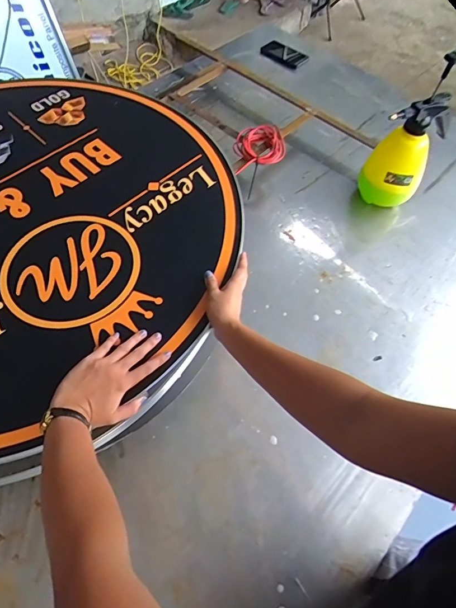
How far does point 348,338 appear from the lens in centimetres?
80.0

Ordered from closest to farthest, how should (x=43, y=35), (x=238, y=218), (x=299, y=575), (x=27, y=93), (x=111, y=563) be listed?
(x=111, y=563)
(x=299, y=575)
(x=238, y=218)
(x=27, y=93)
(x=43, y=35)

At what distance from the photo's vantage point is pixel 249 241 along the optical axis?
2.937 ft

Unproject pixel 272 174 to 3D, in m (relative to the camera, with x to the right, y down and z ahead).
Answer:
(0.124, -0.360, 1.049)

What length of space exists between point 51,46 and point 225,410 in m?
1.959

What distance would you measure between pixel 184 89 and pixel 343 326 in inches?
35.87

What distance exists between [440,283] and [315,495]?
1.786 feet

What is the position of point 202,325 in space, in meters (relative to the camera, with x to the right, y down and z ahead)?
(-0.043, 0.035, 0.632)

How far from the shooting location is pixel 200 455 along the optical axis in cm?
67.3

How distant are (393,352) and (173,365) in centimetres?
46.5

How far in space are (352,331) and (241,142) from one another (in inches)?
22.11

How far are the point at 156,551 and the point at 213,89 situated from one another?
4.383ft

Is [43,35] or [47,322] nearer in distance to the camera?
[47,322]

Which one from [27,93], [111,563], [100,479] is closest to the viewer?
[111,563]

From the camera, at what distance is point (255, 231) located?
0.920 m

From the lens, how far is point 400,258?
896 millimetres

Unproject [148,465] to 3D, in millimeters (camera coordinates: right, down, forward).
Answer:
(-137, 276, 665)

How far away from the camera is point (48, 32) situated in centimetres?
173.7

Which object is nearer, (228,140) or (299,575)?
(299,575)

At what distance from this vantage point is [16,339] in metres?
0.588

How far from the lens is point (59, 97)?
3.020ft

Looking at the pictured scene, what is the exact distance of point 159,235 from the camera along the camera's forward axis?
73.2 centimetres

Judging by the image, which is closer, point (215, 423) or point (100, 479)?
point (100, 479)
